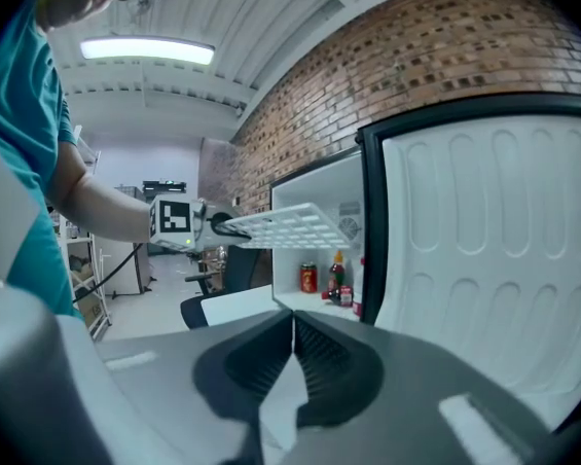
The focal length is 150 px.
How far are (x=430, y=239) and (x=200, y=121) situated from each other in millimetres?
2526

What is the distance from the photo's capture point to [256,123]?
1426 millimetres

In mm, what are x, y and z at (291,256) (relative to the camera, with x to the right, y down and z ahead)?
(4, 92, 585)

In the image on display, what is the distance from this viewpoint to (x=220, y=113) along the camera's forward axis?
1785mm

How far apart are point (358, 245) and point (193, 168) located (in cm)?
690.4

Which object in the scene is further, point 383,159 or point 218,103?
point 218,103

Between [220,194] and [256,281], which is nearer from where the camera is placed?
[256,281]

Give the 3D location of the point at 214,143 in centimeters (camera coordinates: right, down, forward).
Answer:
(-185.4, -217.1, 328.1)

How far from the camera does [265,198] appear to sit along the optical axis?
1285 millimetres

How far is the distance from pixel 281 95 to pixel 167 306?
288.5cm

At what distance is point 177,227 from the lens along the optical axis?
0.712 ft

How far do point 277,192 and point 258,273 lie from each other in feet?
3.14

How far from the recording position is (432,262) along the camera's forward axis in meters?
0.15

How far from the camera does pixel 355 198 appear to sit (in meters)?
0.50

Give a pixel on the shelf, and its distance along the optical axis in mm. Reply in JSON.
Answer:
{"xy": [282, 224], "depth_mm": 242}

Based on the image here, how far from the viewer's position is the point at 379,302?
20.3cm

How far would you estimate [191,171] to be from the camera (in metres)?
5.37

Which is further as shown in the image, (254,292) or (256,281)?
(256,281)
